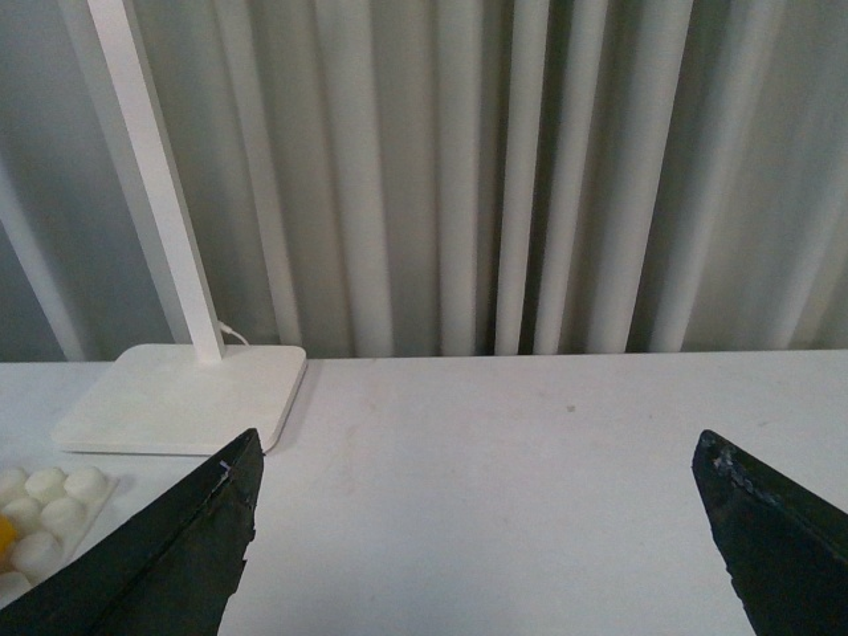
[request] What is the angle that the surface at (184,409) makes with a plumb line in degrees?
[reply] around 89 degrees
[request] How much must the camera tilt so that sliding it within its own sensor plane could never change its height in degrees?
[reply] around 62 degrees
